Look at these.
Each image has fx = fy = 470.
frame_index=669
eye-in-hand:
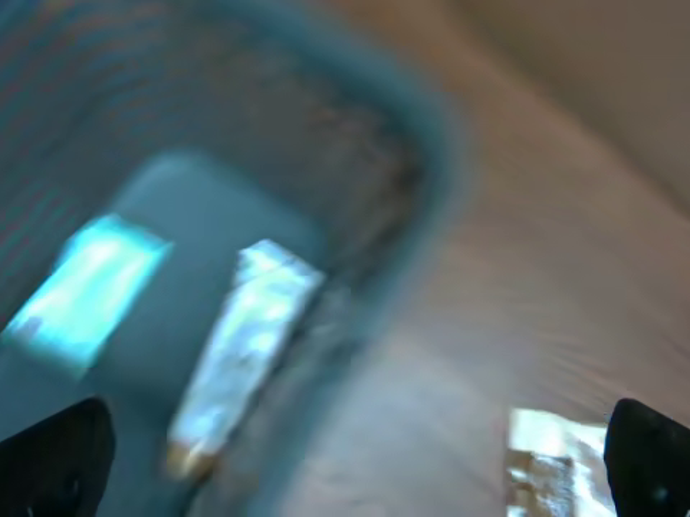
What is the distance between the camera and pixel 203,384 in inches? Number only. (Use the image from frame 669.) 17.3
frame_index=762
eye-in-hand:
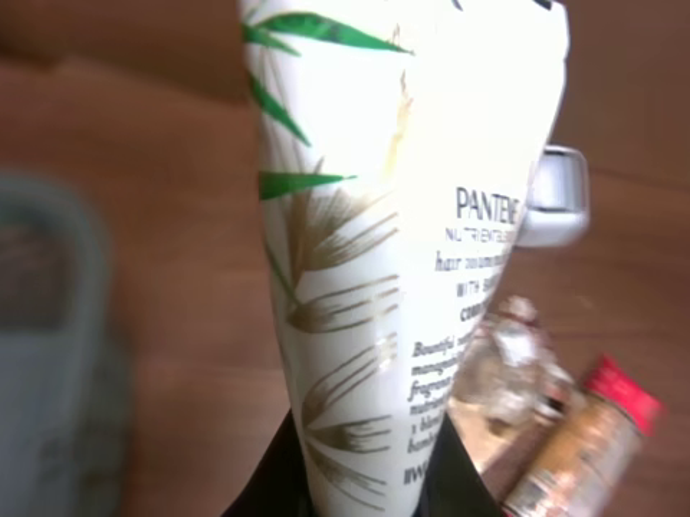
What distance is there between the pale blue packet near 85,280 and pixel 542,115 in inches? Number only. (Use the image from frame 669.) 23.2
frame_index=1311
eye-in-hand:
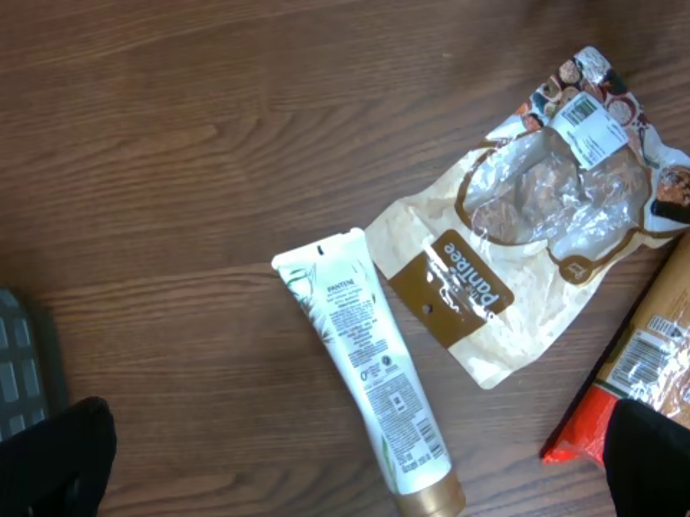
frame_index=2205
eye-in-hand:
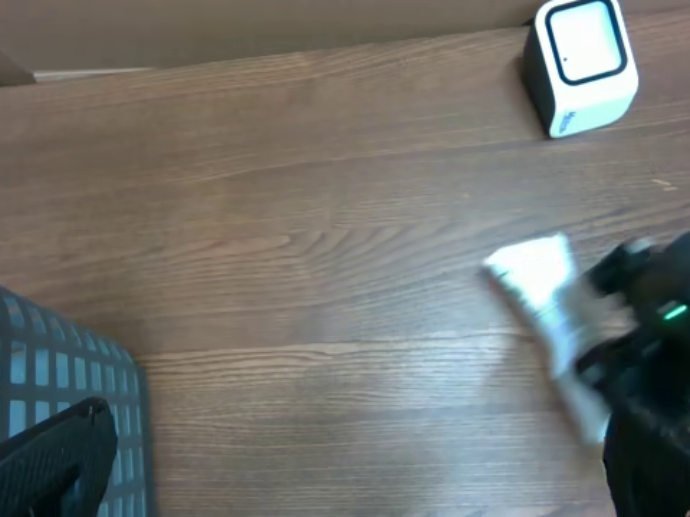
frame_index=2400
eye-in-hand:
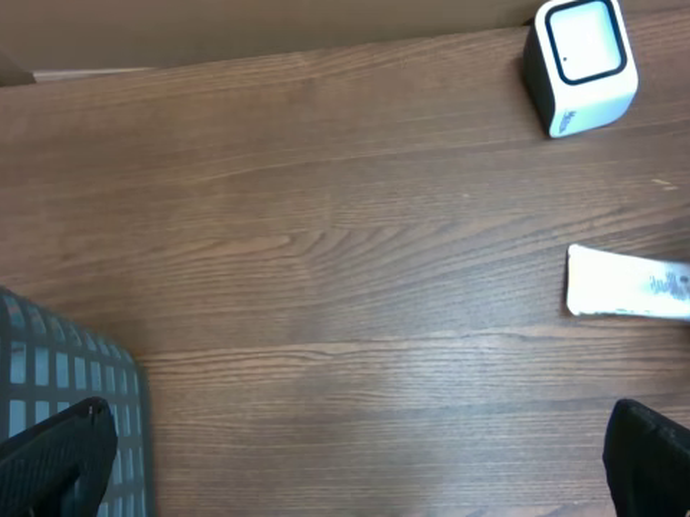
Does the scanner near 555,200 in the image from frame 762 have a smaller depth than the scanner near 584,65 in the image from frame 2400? no
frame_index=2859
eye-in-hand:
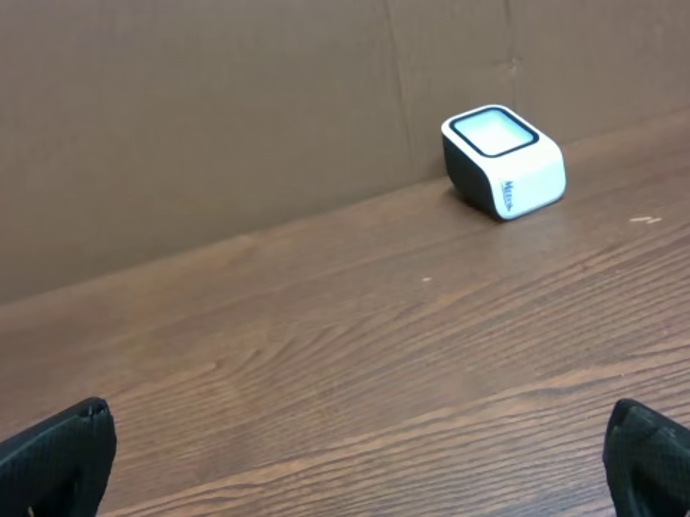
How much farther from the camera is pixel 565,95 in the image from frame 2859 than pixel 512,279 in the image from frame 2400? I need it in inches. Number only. 5.1
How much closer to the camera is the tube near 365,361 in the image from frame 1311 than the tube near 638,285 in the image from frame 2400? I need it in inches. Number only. 5.4
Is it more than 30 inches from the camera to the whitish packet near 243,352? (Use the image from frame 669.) no
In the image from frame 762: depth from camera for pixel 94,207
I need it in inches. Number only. 23.1
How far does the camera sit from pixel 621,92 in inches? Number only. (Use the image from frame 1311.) 13.2
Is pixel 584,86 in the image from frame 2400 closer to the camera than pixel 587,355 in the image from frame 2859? no
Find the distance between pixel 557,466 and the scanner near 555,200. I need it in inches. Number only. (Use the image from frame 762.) 13.2
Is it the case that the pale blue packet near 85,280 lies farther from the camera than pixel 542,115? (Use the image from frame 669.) no
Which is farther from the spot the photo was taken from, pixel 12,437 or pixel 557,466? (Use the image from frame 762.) pixel 557,466
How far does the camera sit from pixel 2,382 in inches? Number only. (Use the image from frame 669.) 16.8
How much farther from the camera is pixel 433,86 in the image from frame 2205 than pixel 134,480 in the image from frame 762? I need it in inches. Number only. 3.6
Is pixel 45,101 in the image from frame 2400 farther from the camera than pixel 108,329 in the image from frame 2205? yes
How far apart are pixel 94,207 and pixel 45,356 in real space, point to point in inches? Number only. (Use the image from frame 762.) 7.7
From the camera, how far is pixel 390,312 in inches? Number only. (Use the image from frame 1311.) 13.9
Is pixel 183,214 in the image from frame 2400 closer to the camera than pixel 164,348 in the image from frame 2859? no
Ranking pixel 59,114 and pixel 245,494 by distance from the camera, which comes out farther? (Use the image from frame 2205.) pixel 59,114
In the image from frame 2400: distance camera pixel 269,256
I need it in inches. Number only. 20.6
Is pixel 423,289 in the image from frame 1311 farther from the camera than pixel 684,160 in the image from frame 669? no
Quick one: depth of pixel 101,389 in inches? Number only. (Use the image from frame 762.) 19.3
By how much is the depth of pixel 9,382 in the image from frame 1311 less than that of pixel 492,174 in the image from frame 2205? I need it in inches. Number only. 8.3
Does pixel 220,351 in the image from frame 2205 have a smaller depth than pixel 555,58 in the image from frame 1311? no
